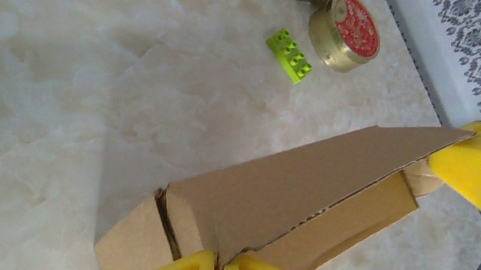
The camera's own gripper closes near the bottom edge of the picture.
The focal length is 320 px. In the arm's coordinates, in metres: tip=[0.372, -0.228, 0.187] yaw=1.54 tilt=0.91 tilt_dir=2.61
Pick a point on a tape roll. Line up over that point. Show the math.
Tape roll: pixel (344, 31)
Where the gripper would land: (110, 259)
Error right in the image ≈ 0.263 m
Error up in the image ≈ 0.273 m
Image right, in the arm's axes = (cos(yaw), sin(yaw)) = (cos(1.54), sin(1.54)) = (0.031, 1.000)
Image up, in the arm's axes = (-sin(yaw), cos(yaw)) = (-1.000, 0.031)
Move = error right * image right + error up * image up = 0.263 * (0.031, 1.000) + 0.273 * (-1.000, 0.031) = (-0.265, 0.271) m
Target = tip + move = (0.372, -0.228) + (-0.265, 0.271) = (0.107, 0.043) m
Length of the move = sqrt((-0.265)^2 + 0.271^2) = 0.379 m
Lined up to begin with (within 0.02 m)? 0.379 >= 0.02, so no
